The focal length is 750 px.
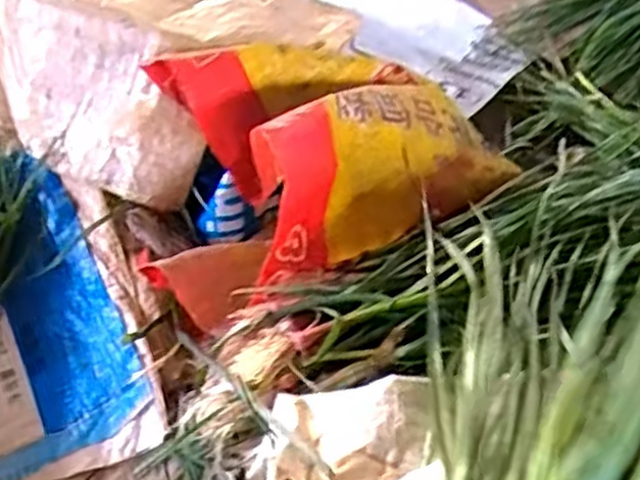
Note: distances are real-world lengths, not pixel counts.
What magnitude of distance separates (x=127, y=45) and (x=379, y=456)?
606 millimetres

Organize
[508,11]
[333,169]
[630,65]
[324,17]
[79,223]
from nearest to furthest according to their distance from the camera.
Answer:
1. [333,169]
2. [79,223]
3. [324,17]
4. [630,65]
5. [508,11]

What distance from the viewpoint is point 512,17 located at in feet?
4.119

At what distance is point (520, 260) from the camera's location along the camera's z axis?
2.367 ft

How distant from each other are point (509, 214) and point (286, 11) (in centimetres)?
44.4

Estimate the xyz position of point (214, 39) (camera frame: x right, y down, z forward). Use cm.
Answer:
(-13.0, -24.8, 92.3)

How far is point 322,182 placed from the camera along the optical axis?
782mm

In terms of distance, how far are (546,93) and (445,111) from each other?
0.744 ft

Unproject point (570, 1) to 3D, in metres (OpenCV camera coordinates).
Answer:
(0.415, -0.397, 1.272)

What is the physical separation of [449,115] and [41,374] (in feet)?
1.928

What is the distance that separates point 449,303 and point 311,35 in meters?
0.463

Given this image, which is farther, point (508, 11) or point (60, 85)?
point (508, 11)

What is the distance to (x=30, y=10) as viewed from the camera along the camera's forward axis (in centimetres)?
96.3

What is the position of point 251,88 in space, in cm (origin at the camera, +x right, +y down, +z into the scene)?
(-8.0, -17.8, 87.7)

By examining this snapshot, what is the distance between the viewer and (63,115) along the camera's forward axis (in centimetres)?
97.9

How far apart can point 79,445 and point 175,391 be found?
0.122 m

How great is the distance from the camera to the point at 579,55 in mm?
1161

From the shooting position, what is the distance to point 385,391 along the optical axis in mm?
601

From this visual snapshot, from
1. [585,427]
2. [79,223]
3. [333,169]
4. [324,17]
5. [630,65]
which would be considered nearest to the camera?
[585,427]

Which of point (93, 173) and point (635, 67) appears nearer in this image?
point (93, 173)

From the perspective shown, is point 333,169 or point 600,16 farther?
point 600,16

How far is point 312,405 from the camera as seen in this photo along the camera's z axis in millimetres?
631

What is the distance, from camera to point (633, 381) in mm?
450
